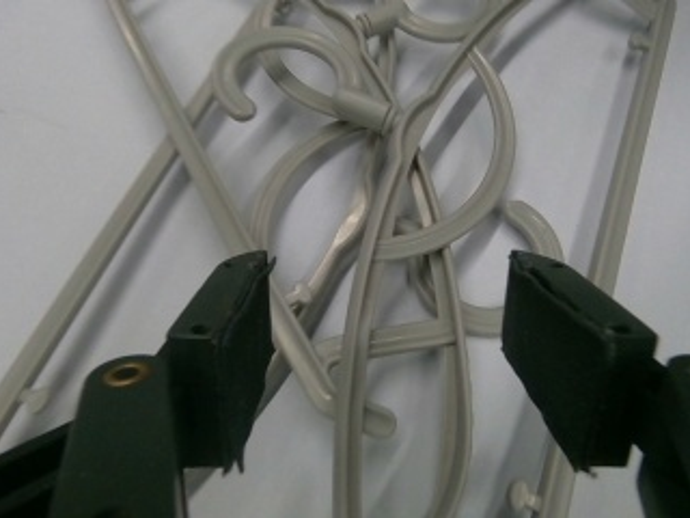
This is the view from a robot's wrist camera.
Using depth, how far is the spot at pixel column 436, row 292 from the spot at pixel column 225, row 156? About 4.9 inches.
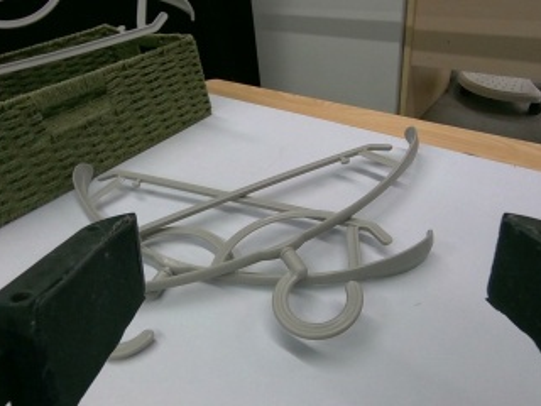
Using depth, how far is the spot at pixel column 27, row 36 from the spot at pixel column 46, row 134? About 30.6 inches.
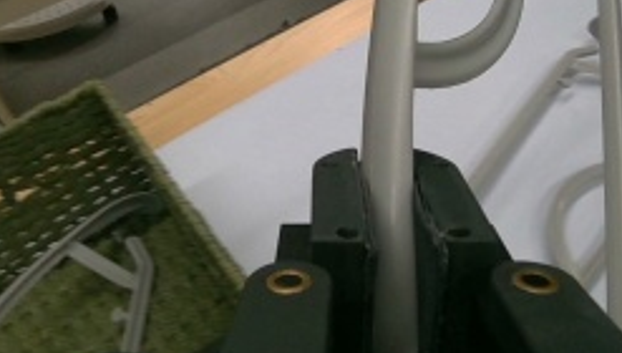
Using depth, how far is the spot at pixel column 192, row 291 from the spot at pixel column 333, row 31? About 13.5 inches.
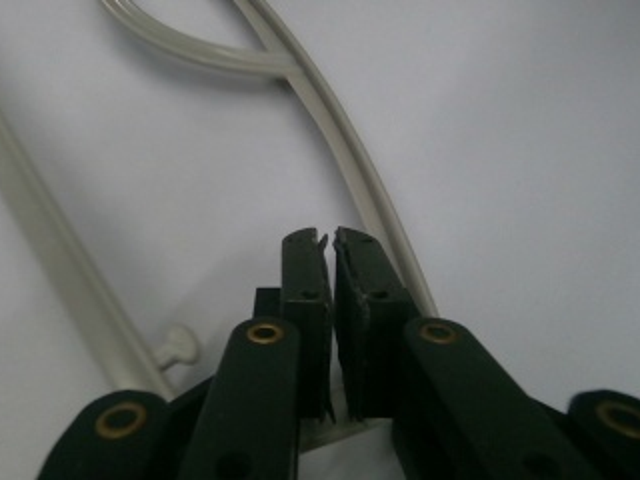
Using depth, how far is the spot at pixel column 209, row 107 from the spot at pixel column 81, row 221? About 2.1 inches.
